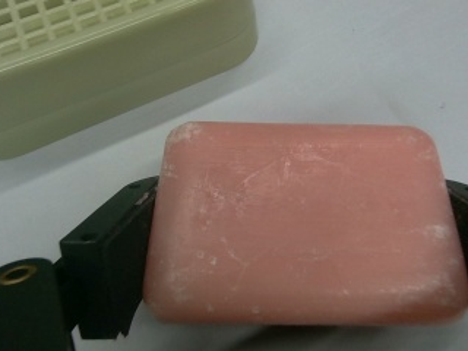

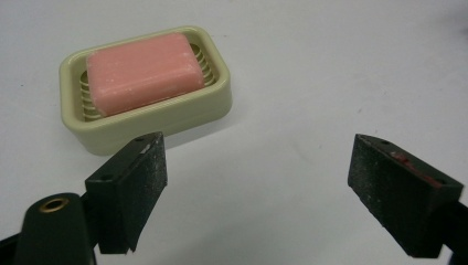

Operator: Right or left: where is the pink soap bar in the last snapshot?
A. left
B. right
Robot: A
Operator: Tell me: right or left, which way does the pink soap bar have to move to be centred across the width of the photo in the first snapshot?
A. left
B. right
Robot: A
